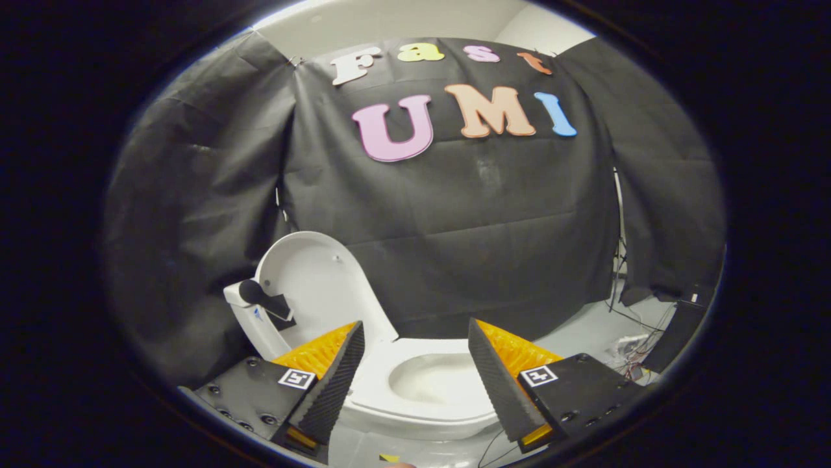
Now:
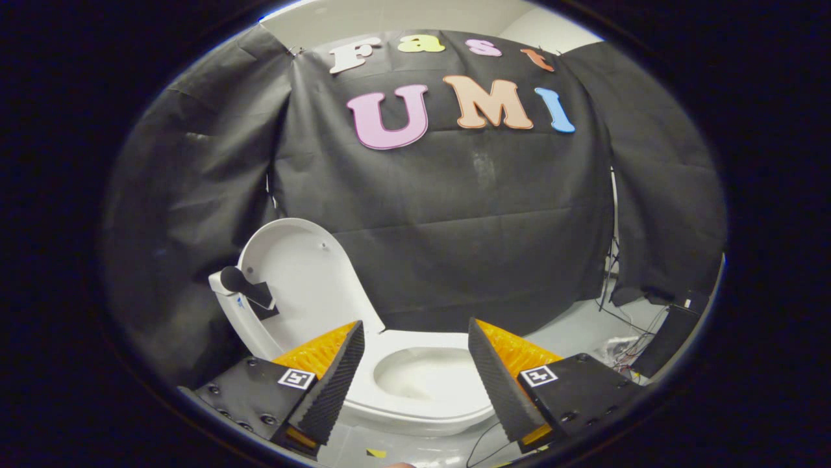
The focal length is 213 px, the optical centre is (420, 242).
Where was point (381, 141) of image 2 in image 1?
[388, 153]
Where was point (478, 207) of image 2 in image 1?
[486, 215]
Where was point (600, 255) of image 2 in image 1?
[607, 257]
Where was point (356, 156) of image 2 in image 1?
[364, 169]
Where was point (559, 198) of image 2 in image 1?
[564, 203]
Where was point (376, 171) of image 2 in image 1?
[384, 183]
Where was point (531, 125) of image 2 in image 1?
[533, 131]
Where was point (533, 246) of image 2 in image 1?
[541, 251]
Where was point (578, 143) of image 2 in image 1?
[580, 146]
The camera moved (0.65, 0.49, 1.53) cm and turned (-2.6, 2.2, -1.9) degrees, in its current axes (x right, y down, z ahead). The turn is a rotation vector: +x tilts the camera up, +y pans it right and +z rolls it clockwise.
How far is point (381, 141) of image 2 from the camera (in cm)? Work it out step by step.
In image 1: (388, 153)
Lens distortion: too large to triangulate
Estimated depth ≈ 66.0 cm
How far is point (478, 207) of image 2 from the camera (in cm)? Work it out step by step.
In image 1: (486, 215)
Lens distortion: small
With the camera's turn undone = (486, 215) rotated by (2.6, -2.2, 1.9) degrees = (479, 208)
Shift in x = 479 − 478 = 1 px, too small to triangulate
Estimated depth ≈ 70.2 cm
